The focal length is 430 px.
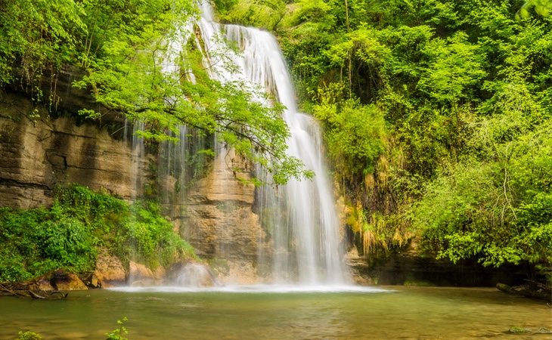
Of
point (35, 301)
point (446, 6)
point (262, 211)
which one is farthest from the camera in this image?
point (446, 6)

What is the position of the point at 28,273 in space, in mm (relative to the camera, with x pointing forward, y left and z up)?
(11156, 6382, -2679)

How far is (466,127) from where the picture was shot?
15.3 meters

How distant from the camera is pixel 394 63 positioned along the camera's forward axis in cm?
2073

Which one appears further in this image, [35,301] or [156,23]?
[156,23]

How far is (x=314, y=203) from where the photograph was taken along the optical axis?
1691 centimetres

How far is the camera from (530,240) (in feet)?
36.5

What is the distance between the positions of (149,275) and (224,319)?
678cm

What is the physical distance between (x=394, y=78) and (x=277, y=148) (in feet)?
39.9

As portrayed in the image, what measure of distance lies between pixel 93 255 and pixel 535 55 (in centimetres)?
1953

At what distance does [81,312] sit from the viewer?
7.56m

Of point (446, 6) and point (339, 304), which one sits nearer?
point (339, 304)

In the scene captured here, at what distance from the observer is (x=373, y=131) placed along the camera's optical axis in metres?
17.8

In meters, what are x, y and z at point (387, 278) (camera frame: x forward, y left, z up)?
(17.31, -4.46, -4.34)

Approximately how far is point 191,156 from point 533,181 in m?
11.0

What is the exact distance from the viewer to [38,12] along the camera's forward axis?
819 cm

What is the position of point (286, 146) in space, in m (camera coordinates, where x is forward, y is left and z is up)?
(11.04, -0.26, 0.61)

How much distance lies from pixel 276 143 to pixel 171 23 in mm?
4170

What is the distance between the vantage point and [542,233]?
1047 cm

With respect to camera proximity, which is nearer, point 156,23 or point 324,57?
point 156,23

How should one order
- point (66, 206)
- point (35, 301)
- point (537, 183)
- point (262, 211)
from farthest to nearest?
point (262, 211)
point (66, 206)
point (537, 183)
point (35, 301)

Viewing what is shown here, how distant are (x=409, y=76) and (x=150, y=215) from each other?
1365cm

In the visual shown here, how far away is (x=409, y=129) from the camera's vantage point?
1852 cm
